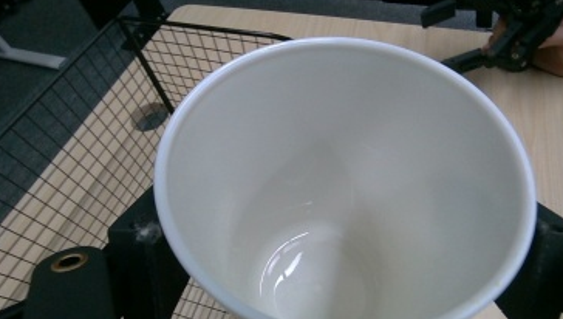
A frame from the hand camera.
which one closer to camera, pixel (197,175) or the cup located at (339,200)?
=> pixel (197,175)
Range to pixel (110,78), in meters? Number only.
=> 1.514
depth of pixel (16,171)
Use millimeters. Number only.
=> 1250
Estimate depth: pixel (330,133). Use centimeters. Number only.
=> 9.2
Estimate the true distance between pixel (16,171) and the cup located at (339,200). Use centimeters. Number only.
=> 150.4
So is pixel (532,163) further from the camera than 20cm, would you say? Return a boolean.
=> True
